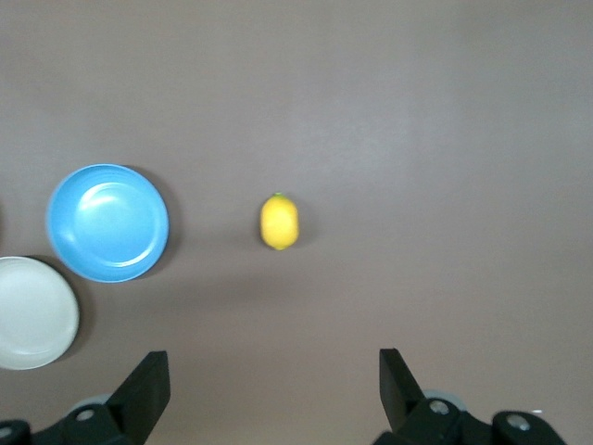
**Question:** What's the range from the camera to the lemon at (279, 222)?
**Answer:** 0.553 metres.

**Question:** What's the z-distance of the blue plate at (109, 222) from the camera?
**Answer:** 0.606 metres.

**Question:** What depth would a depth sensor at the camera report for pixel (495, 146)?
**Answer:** 0.600 metres.

